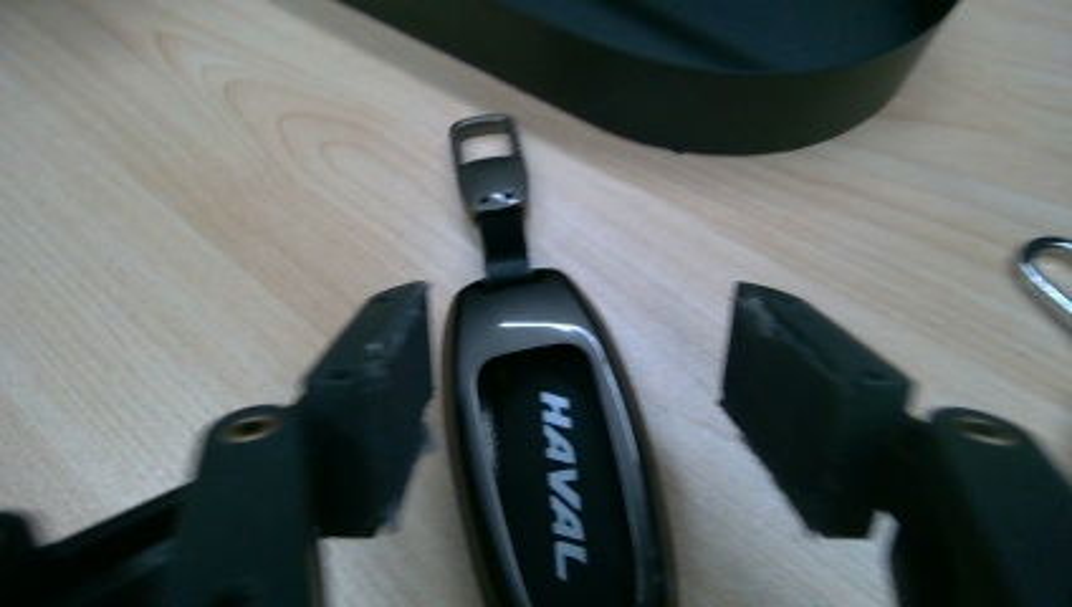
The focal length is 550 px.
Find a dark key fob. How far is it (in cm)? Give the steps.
Position in the image: (549, 448)
Edge pixels: (447, 387), (612, 352)
Apparent size = sqrt((612 - 447)^2 + (387 - 352)^2) = 169 px
True size ≈ 3.6 cm
Depth = focal length * true size / apparent size = 550 * 3.6 / 169 = 11.7 cm
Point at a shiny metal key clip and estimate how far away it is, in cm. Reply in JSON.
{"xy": [1055, 246], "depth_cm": 14.7}
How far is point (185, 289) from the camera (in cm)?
15.0
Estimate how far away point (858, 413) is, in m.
0.07
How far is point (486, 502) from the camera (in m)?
0.11
